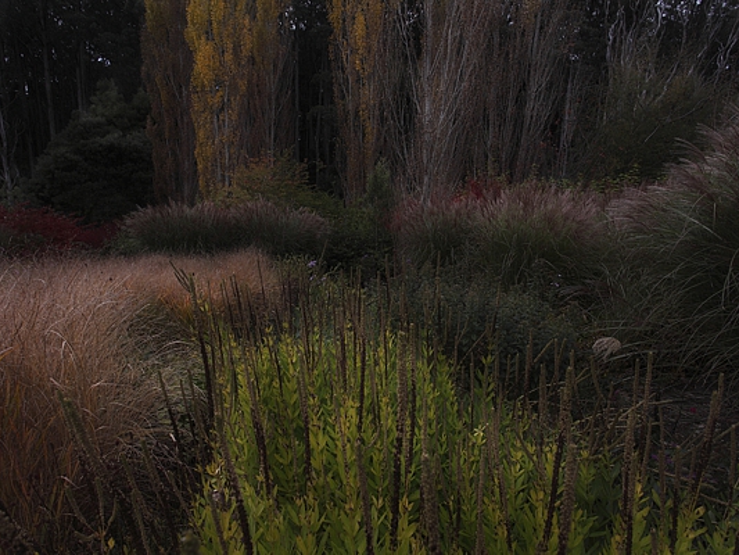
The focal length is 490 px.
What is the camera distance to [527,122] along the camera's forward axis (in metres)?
12.1

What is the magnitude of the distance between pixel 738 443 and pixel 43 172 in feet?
67.4

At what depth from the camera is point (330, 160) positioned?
25.1 m

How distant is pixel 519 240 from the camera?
15.8 feet

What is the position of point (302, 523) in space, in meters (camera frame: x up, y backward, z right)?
(-0.51, -1.03, -0.14)

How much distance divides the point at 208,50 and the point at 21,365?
47.4 feet

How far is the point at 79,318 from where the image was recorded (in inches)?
109

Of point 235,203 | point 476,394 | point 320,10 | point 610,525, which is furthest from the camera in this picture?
point 320,10

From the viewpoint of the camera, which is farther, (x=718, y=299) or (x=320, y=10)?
(x=320, y=10)

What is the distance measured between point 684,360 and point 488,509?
2.12m

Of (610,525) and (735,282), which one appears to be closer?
(610,525)

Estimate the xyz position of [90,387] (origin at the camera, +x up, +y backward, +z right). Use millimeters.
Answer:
(-454, -2019, -1147)

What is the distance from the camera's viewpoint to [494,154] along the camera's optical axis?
12.8 m

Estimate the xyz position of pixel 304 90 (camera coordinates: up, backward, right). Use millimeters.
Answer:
(9536, -25209, -3334)

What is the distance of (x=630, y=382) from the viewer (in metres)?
3.02

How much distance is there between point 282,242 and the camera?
830 cm

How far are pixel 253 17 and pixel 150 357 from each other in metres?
16.9

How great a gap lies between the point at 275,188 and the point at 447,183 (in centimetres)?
474

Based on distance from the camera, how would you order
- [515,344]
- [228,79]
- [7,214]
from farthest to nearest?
1. [228,79]
2. [7,214]
3. [515,344]

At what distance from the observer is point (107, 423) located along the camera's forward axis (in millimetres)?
2105

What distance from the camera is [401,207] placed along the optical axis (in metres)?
8.23

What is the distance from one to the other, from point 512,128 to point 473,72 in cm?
413

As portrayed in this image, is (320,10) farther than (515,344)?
Yes
